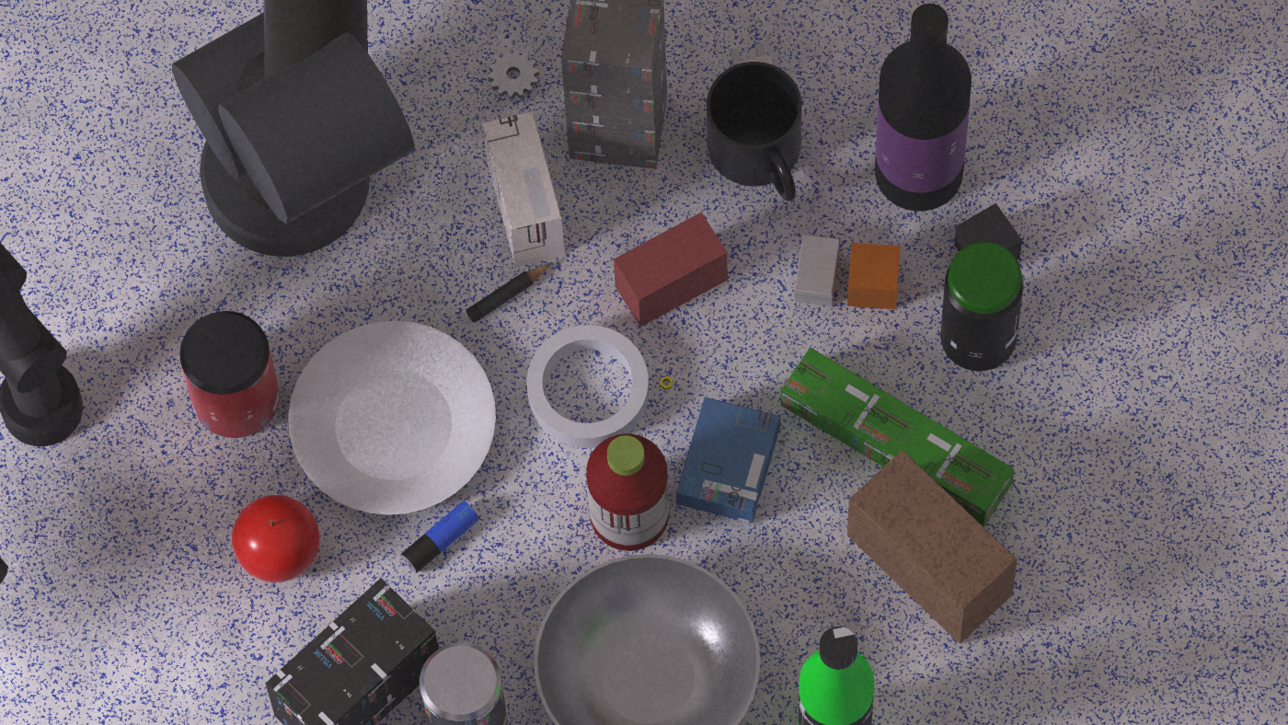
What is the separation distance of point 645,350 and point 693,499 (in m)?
0.15

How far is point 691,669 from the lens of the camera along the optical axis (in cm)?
431.5

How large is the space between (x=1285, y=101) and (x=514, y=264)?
67.9 centimetres

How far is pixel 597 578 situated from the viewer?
4306mm

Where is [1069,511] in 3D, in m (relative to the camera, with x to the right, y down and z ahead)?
(0.355, 0.124, 4.364)

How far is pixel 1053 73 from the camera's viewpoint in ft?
14.80

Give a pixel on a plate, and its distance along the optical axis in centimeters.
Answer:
[392,418], 440.2 centimeters

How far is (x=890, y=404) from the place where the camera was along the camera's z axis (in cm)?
436.1

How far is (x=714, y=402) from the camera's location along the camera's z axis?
4375mm

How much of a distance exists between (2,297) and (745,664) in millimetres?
683

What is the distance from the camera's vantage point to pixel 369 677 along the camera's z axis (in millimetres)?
4230

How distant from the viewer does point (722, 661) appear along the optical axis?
430.7 centimetres

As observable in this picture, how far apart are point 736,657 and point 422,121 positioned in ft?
1.85

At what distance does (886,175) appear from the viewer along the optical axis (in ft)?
14.53

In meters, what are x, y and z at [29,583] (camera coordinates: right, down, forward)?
(-0.512, 0.185, 4.359)

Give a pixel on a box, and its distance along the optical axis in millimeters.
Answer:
[894, 432], 4352 millimeters
